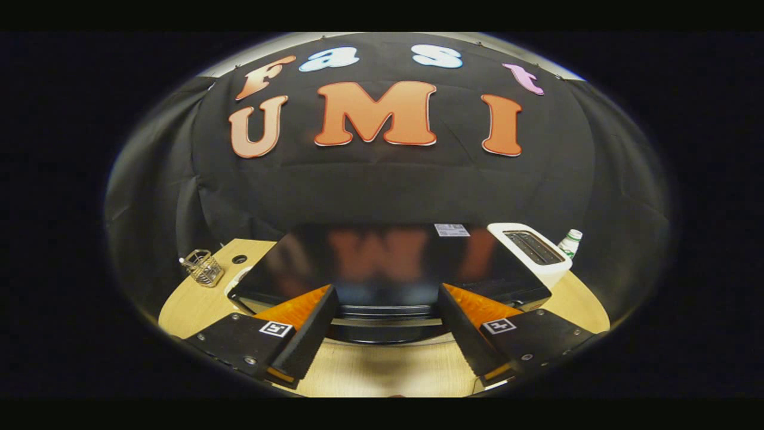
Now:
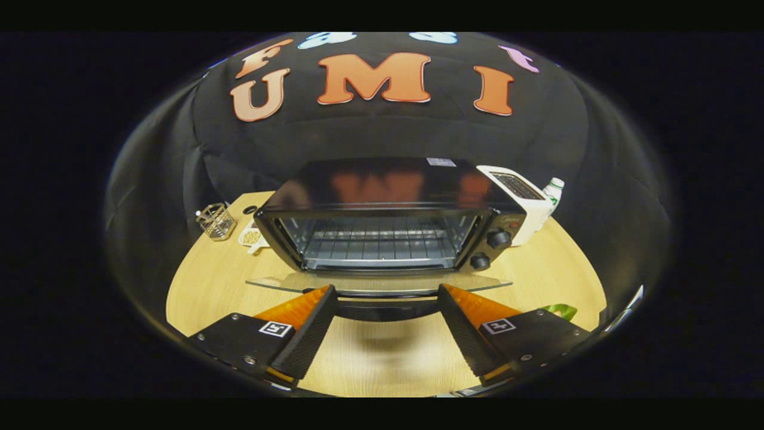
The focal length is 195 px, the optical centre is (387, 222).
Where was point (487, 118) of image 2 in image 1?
[496, 161]
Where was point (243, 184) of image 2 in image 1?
[238, 225]
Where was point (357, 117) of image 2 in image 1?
[356, 164]
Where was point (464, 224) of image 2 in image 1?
hidden
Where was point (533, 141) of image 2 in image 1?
[542, 183]
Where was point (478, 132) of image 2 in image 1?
[486, 179]
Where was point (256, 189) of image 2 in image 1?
[251, 233]
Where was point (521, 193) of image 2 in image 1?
[537, 254]
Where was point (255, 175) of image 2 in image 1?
[251, 217]
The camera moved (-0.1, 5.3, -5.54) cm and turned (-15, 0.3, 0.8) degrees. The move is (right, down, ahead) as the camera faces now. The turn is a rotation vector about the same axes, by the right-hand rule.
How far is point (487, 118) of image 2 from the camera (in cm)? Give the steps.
In image 1: (496, 161)
Lens distortion: too large to triangulate
Depth by eye: about 51.0 cm
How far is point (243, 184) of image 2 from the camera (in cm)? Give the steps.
In image 1: (238, 225)
Lens distortion: too large to triangulate
Depth by eye: about 73.6 cm
